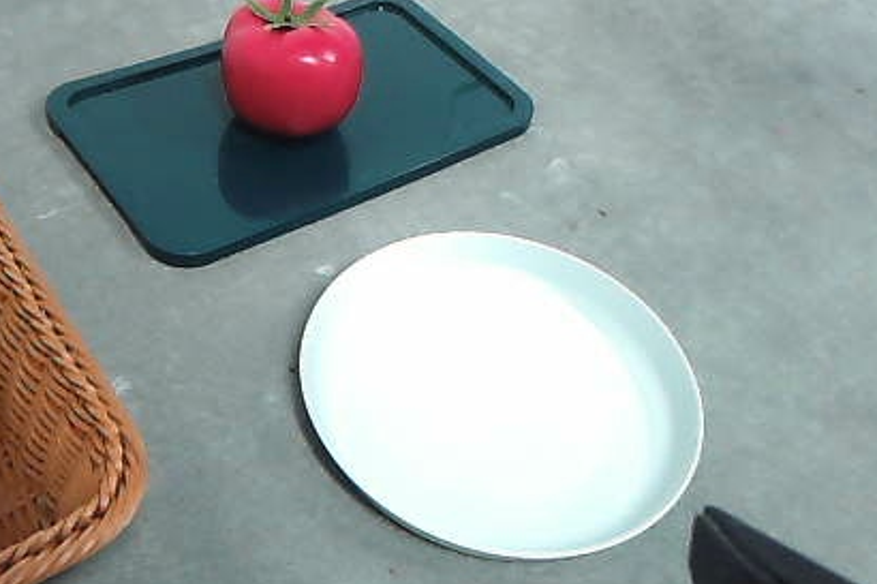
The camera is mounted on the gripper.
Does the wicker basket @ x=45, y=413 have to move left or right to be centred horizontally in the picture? right
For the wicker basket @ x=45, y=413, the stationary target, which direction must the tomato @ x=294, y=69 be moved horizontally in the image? left
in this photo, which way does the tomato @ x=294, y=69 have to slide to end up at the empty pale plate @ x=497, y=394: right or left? right
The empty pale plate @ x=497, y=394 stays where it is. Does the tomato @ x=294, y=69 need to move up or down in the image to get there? down
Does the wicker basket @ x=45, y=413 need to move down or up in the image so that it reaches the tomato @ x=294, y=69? up
